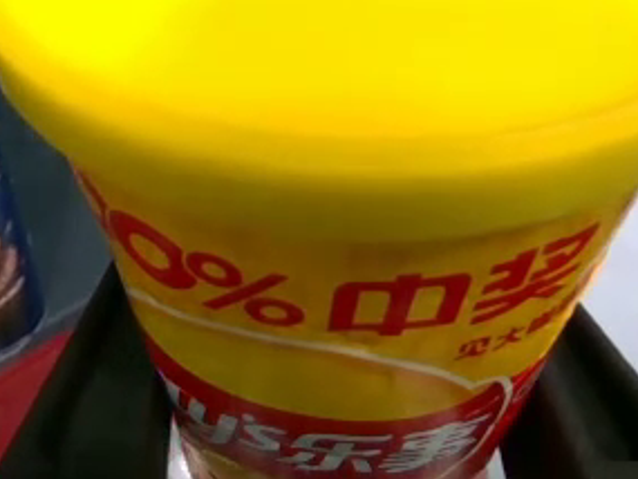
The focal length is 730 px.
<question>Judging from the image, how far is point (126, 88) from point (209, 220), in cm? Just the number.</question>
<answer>1.1</answer>
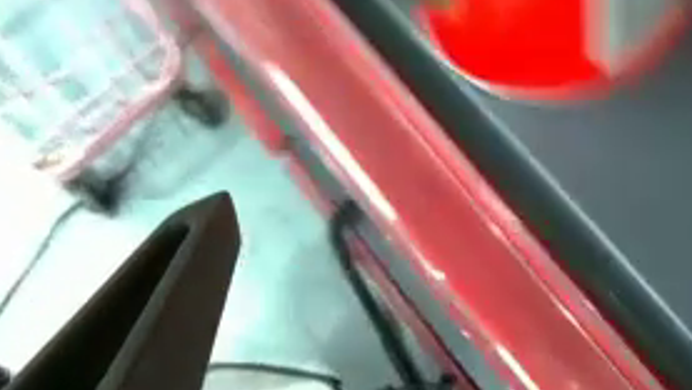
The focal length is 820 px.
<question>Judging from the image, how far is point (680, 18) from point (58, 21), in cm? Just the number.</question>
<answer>153.9</answer>
